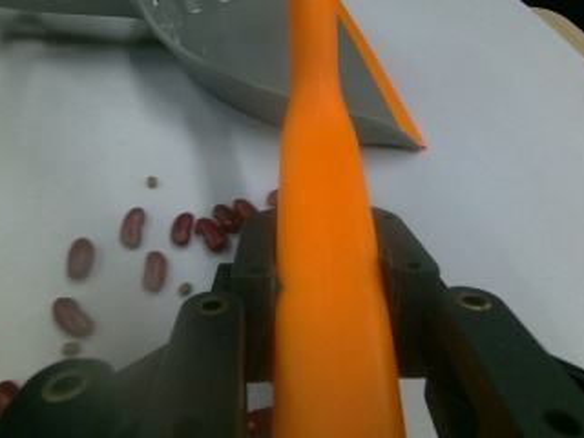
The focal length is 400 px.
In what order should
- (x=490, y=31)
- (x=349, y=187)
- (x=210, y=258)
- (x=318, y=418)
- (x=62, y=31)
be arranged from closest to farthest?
(x=318, y=418) → (x=349, y=187) → (x=210, y=258) → (x=62, y=31) → (x=490, y=31)

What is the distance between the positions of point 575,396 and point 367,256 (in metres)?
0.041

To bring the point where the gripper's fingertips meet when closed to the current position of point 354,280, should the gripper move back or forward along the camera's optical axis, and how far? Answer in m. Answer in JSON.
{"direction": "back", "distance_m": 0.035}

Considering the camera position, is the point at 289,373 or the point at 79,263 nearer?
the point at 289,373

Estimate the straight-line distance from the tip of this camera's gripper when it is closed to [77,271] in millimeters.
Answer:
87

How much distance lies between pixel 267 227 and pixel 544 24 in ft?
1.335

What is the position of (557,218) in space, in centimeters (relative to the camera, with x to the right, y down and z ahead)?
(13.8, 0.0, 20.8)

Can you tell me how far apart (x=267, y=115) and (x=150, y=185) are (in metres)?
0.070

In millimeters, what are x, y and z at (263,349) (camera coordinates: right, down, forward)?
(-6, 25, 77)

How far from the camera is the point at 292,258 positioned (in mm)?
83

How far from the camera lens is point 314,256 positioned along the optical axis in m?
0.082

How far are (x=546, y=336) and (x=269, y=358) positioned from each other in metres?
0.137

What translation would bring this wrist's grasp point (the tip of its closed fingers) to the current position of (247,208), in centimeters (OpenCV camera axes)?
(-2.5, -1.1, 5.6)

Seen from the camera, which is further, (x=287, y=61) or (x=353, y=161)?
(x=287, y=61)

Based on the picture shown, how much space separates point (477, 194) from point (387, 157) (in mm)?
49

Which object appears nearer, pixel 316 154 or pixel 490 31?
pixel 316 154

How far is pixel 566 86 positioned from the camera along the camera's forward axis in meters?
0.301

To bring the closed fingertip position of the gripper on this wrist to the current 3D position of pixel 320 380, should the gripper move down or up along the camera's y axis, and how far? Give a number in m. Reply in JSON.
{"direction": "down", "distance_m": 0.021}

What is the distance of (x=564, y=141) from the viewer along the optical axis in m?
0.254

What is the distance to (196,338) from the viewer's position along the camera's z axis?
2.41 inches

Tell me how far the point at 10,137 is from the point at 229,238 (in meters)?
0.109

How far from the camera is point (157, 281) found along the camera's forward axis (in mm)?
141

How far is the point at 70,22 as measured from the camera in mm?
233

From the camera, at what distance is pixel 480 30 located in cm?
33.8

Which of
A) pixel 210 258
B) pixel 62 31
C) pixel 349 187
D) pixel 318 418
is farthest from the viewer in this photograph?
pixel 62 31

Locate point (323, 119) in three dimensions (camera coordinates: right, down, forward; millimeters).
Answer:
(8, -24, 95)

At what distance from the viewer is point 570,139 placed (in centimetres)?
25.7
